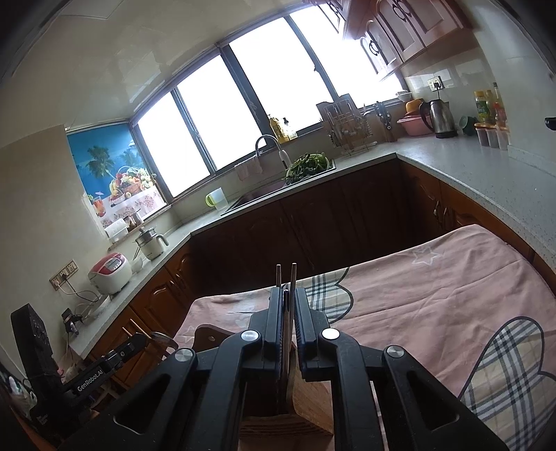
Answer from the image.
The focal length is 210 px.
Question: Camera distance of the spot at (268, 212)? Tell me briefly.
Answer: Roughly 1.26 meters.

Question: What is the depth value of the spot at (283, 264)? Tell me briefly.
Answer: That's 1.43 meters.

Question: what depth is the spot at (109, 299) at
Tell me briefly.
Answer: The camera is 0.89 meters from the spot at (109, 299).

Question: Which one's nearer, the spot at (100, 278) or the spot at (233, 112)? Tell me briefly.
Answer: The spot at (100, 278) is closest.

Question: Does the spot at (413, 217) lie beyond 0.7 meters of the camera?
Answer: Yes.

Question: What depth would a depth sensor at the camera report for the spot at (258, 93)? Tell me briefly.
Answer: Roughly 1.56 meters from the viewpoint.

